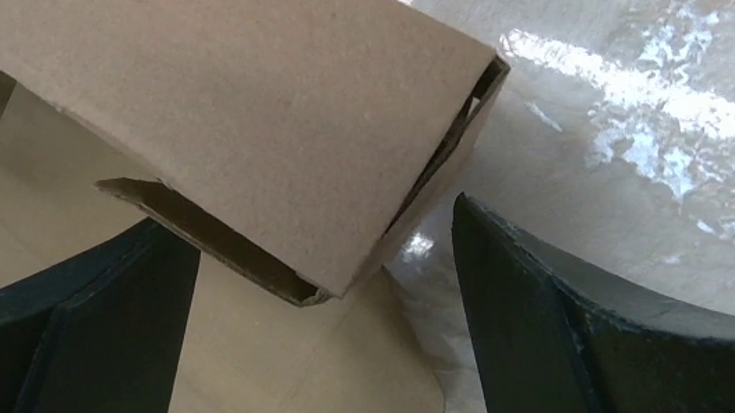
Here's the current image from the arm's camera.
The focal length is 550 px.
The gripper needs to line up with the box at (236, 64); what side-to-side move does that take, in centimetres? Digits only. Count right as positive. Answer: -1.5
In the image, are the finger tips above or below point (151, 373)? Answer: above
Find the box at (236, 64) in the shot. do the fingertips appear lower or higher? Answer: lower
